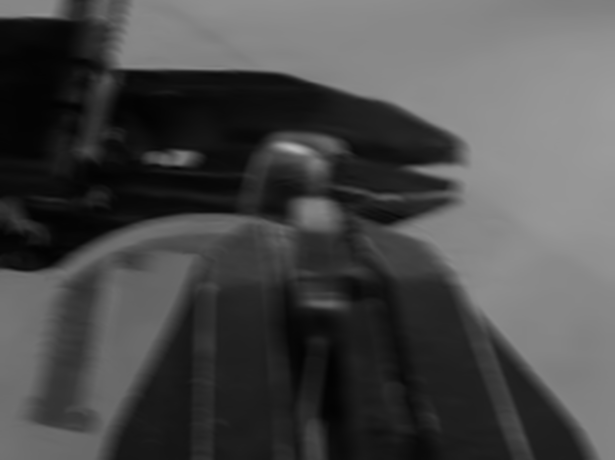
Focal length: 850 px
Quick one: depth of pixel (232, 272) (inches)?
3.2 in
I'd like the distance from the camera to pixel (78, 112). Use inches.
6.8 in
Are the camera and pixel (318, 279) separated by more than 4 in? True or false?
false
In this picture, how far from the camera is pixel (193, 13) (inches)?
15.1 in
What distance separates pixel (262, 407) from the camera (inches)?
2.5 in
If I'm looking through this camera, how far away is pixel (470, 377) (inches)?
2.7 in
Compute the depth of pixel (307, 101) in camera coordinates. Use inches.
7.4 in
